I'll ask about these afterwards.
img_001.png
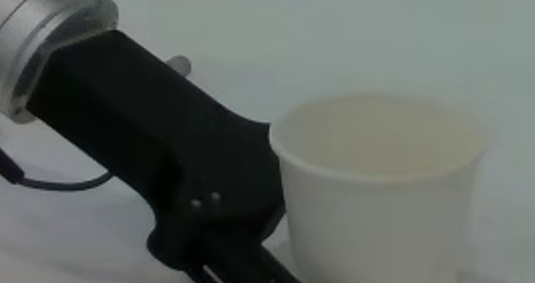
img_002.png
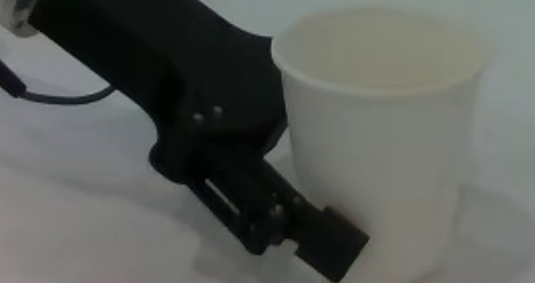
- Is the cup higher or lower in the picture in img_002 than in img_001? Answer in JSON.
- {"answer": "higher"}
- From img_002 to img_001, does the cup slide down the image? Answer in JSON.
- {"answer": "yes"}
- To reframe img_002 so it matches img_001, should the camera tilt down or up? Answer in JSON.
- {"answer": "up"}
